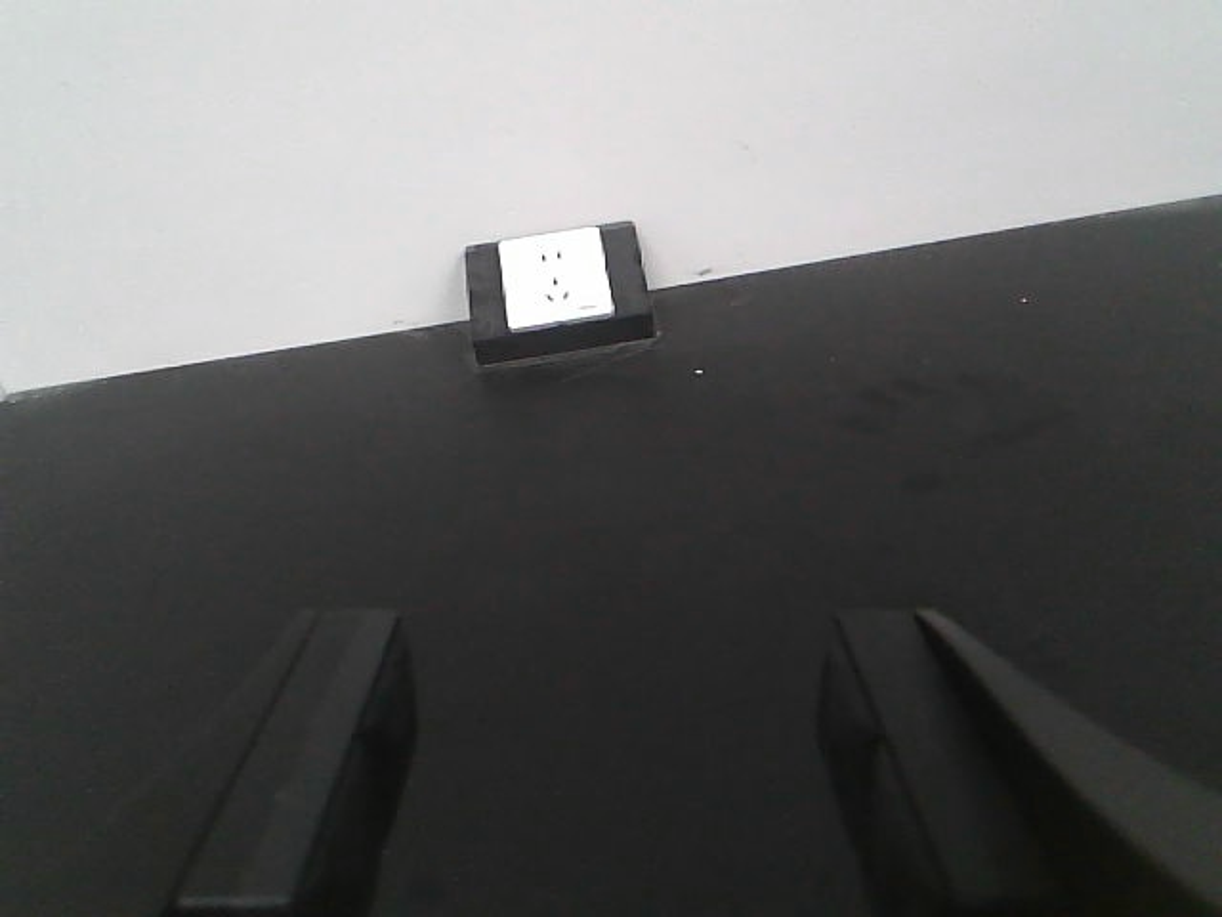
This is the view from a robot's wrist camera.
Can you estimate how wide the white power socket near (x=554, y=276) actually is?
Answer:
My estimate is 8 cm.
